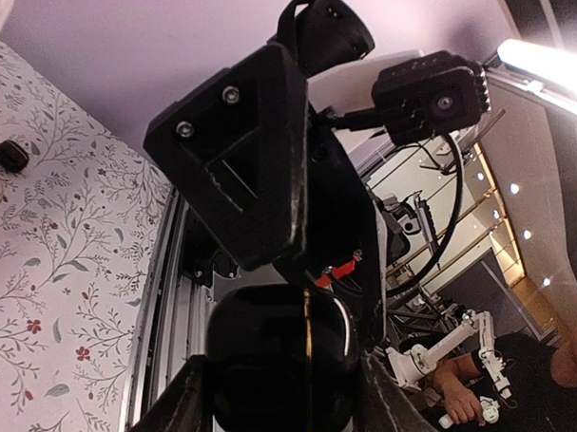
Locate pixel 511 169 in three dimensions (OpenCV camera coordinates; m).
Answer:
(2.786, -0.559, 3.363)

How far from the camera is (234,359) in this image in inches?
3.04

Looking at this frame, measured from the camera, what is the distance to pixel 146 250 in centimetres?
49.1

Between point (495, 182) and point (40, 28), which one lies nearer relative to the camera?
point (40, 28)

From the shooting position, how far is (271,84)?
99mm

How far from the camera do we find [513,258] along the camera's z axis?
417.3cm

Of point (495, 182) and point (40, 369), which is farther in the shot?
point (495, 182)

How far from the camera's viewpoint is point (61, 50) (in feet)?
1.736

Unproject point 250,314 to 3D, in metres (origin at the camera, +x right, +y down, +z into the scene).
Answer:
(-0.010, 0.026, 0.082)

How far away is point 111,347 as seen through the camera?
325 mm

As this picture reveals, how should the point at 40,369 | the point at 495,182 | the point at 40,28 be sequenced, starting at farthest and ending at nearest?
the point at 495,182
the point at 40,28
the point at 40,369

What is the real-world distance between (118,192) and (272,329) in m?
0.535

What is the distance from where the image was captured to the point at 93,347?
0.304 m

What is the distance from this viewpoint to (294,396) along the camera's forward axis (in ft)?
0.245

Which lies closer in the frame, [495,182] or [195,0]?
[195,0]

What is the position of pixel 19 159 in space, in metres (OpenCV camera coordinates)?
(-0.374, -0.075, 0.339)

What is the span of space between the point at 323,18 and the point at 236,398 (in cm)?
20.9

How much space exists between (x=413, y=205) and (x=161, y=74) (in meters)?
0.690

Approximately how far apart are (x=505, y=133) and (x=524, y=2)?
1729 mm

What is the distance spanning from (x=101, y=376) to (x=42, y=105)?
492 millimetres

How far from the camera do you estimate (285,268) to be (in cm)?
17.9

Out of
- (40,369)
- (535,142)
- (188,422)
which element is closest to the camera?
(188,422)

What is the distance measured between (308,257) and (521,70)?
25.80 inches
